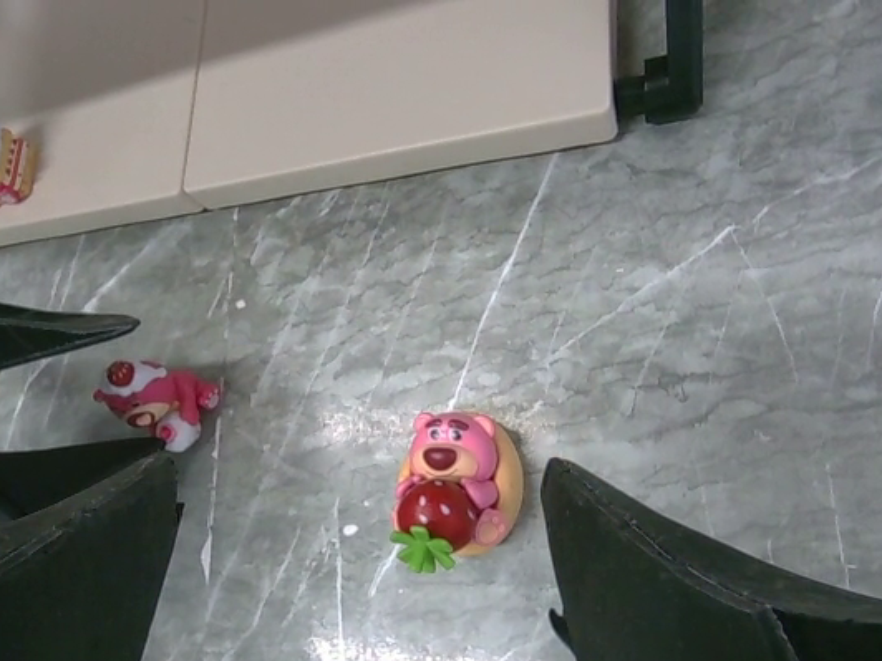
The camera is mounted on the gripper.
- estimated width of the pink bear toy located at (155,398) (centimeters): 3.4
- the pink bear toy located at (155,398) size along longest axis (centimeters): 5.4
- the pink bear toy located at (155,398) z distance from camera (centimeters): 33.0
